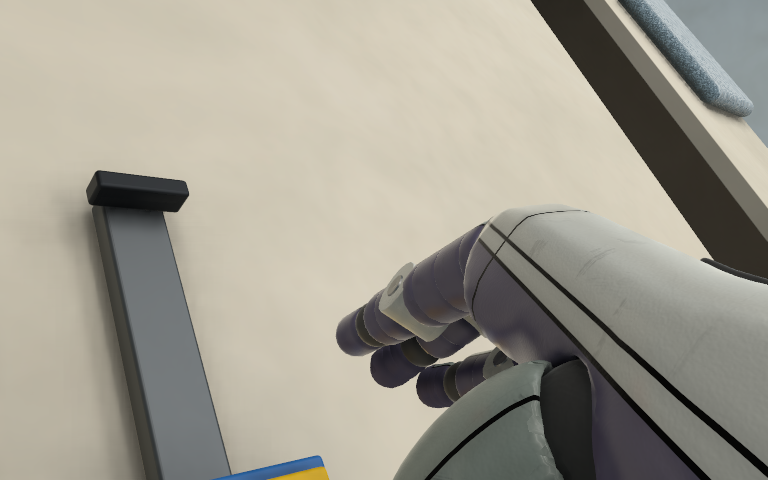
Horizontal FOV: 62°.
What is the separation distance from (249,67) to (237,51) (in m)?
0.016

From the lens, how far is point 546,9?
2.305 meters

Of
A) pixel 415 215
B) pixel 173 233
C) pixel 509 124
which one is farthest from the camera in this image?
pixel 509 124

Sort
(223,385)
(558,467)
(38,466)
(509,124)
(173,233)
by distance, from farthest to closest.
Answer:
(509,124)
(173,233)
(223,385)
(38,466)
(558,467)

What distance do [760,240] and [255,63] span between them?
173.1 centimetres

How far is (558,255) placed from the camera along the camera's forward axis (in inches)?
3.96

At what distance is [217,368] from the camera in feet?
0.984

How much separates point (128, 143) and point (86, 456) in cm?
17.4

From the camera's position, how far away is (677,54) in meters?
1.572

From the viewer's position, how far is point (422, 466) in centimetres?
8.6

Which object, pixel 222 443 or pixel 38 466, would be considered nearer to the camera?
pixel 38 466

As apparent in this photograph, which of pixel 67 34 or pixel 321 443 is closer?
pixel 321 443

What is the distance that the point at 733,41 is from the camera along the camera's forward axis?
3404mm

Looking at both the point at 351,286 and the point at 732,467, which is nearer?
the point at 732,467

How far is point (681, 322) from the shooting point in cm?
7.1

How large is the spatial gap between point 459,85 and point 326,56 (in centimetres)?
19.6

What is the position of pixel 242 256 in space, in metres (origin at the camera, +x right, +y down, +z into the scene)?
(-0.078, 0.009, 0.351)

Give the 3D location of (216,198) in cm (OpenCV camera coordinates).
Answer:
(-9.6, -2.4, 36.5)

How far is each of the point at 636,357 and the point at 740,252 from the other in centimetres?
198.9

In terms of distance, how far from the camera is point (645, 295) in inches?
3.13

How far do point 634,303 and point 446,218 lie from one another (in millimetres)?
431

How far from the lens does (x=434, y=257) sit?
0.155m

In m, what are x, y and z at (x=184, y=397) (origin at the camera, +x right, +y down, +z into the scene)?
(-0.083, 0.066, 0.265)
